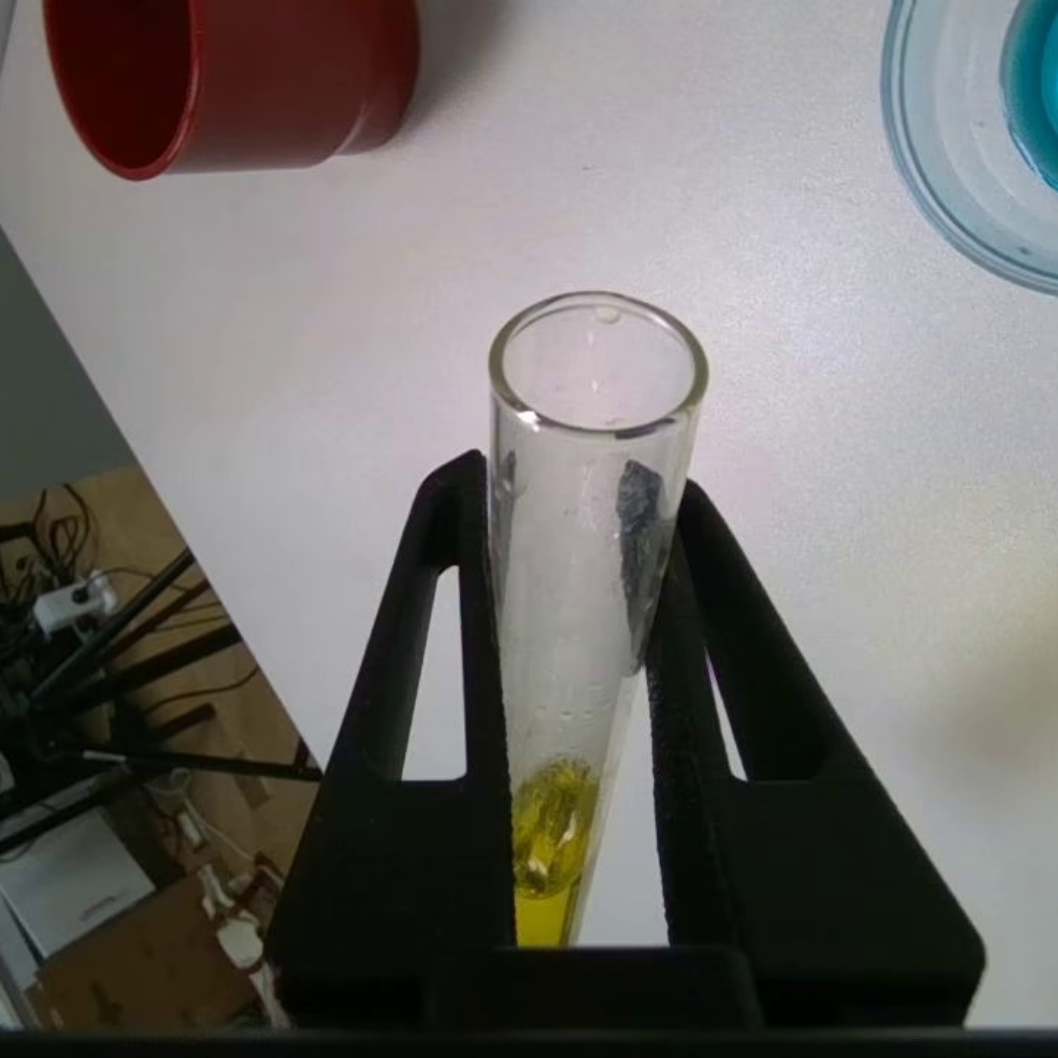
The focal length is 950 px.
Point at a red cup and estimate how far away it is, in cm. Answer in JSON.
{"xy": [210, 85], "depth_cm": 25.5}
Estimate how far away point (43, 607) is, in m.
2.38
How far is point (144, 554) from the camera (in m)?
2.26
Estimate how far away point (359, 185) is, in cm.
35.1
